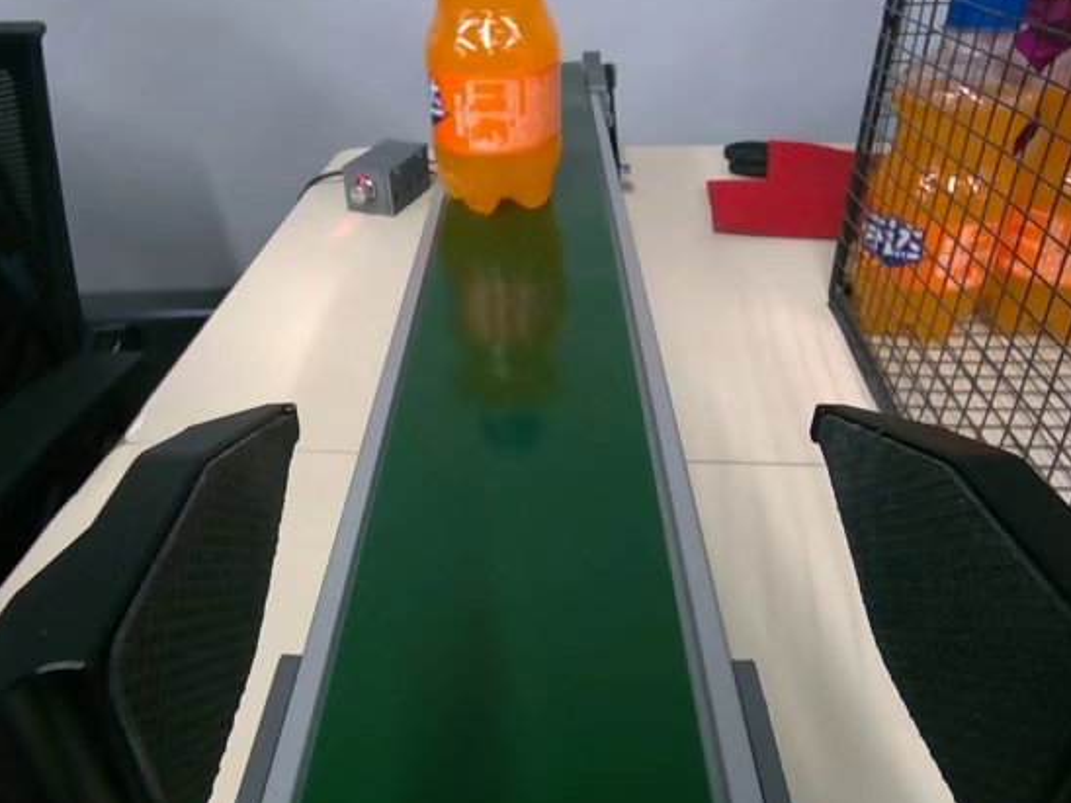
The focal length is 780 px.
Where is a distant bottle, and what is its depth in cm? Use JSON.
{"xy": [493, 67], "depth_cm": 34.8}
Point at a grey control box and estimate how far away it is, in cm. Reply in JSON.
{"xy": [385, 178], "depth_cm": 57.7}
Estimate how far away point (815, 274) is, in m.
0.45
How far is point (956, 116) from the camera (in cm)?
32.1
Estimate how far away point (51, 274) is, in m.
0.74
